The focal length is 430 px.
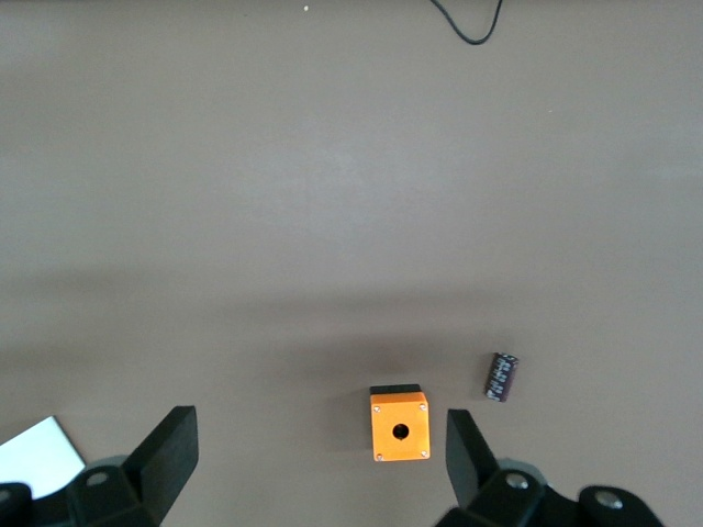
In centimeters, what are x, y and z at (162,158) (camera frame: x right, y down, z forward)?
(-26.1, -14.5, 57.3)

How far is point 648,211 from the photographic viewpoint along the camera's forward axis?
580mm

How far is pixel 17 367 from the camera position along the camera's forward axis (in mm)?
600

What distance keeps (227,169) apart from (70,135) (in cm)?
21.8

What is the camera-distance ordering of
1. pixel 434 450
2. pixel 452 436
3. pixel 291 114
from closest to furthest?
pixel 452 436
pixel 291 114
pixel 434 450

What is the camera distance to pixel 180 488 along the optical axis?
0.442 feet

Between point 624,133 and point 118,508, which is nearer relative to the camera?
point 118,508

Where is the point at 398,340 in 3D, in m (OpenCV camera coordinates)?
(0.061, 0.106, 0.598)

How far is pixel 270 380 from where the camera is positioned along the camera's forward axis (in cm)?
60.3

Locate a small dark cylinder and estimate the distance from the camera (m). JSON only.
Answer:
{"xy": [503, 376], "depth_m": 0.576}

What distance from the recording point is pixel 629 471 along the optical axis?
61.5 cm

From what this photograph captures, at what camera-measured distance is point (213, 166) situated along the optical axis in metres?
0.574

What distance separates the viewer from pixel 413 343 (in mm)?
598

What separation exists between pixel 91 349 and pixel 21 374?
10.9 cm

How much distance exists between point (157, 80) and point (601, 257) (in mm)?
651

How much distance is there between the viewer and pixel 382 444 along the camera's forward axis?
0.546 meters

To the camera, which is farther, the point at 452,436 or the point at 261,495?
the point at 261,495

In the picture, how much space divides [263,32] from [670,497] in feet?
2.871
